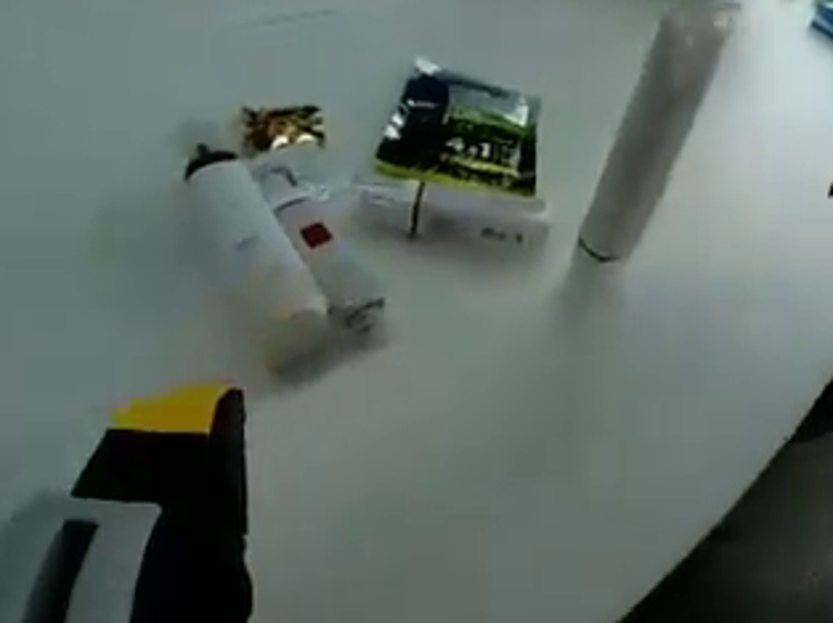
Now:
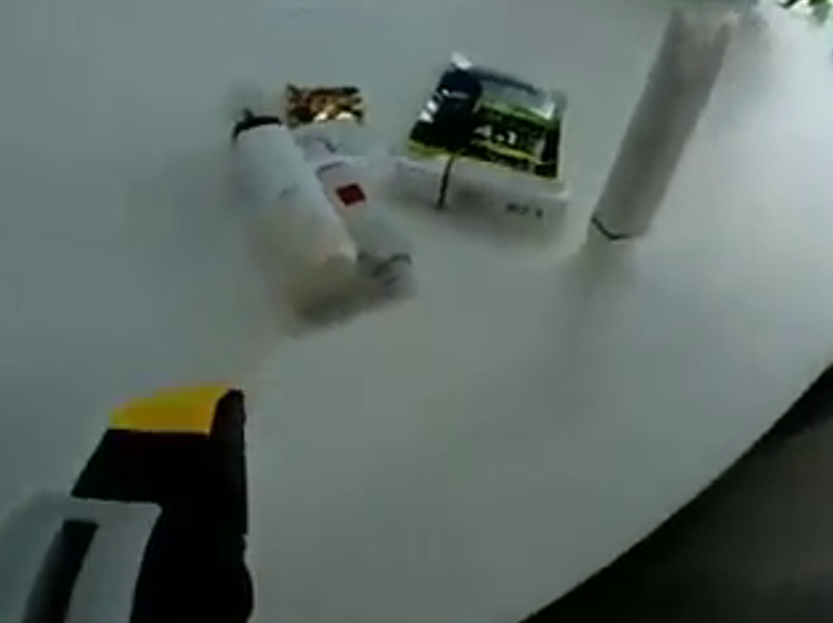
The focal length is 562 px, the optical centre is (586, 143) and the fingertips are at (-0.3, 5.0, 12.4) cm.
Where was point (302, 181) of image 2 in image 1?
[262, 227]
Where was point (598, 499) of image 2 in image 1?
[603, 548]
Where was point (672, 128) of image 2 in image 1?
[663, 142]
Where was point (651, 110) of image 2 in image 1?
[640, 123]
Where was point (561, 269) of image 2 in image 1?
[546, 298]
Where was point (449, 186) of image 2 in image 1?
[421, 215]
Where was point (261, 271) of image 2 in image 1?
[226, 326]
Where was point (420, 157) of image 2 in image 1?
[388, 181]
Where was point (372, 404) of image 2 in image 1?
[357, 468]
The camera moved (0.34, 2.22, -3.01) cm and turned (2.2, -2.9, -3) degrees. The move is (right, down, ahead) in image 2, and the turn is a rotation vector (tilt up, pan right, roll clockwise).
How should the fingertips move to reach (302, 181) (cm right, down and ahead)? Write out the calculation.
In image 1: (262, 227)
Lens distortion: too large to triangulate
Depth by eye ≈ 29.2 cm
Right of the camera ≈ -16.3 cm
Down from the camera ≈ 2.2 cm
Offset = (right, down, depth) - fingertips = (-16.3, 2.2, 29.2) - (-0.3, 5.0, 12.4) = (-16.0, -2.8, 16.8) cm
Between the fingers? no
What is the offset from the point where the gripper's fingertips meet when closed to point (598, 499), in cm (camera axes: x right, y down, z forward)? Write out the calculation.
In image 1: (603, 548)
Lens distortion: too large to triangulate
Depth by eye ≈ 22.7 cm
Right of the camera ≈ 0.5 cm
Down from the camera ≈ 16.9 cm
Offset = (right, down, depth) - fingertips = (0.5, 16.9, 22.7) - (-0.3, 5.0, 12.4) = (0.8, 11.9, 10.3) cm
Between the fingers? no
